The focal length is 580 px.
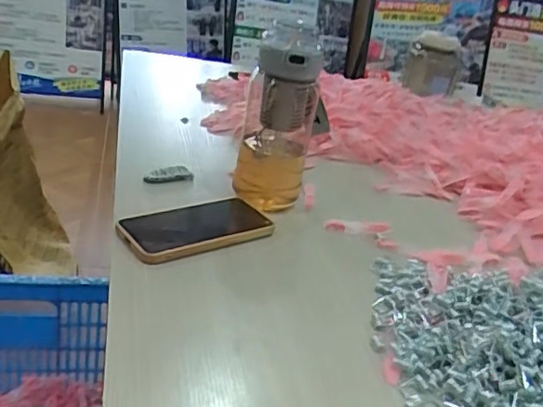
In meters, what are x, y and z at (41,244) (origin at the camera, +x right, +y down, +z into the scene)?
(-0.593, 0.107, 1.481)

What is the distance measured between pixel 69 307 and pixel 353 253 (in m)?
0.64

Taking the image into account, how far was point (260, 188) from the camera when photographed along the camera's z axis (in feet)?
2.17

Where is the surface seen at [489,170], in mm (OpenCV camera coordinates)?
(313, -47, 827)

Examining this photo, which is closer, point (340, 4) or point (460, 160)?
point (460, 160)

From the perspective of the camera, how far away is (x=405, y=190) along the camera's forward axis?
79.9cm

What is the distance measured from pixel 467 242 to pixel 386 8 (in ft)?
6.93

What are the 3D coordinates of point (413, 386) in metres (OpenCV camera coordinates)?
(0.110, 0.142, 0.448)

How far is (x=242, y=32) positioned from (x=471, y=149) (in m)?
1.89

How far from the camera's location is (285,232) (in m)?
0.62

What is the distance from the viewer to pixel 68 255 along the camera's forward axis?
5.147 feet

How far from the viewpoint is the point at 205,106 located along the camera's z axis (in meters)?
1.03

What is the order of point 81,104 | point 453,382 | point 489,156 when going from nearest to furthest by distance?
1. point 453,382
2. point 489,156
3. point 81,104

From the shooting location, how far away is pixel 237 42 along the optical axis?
8.576 ft

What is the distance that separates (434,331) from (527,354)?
0.242 ft

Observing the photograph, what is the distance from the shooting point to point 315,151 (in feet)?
2.78

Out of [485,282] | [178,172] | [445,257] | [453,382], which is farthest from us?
[178,172]

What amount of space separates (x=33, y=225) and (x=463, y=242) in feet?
3.82

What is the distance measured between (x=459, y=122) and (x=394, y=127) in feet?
0.89

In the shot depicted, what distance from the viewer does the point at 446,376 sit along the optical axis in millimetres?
453

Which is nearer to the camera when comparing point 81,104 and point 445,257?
point 445,257

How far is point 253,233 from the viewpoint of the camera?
604mm

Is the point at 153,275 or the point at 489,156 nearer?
the point at 153,275
